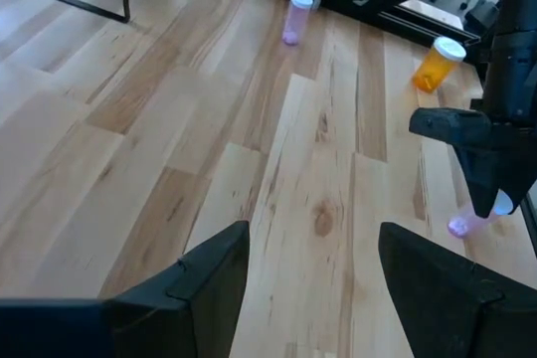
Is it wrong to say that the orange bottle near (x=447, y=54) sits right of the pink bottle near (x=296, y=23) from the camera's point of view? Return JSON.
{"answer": "no"}
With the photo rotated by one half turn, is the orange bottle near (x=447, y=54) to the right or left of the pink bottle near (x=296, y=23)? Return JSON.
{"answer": "left"}
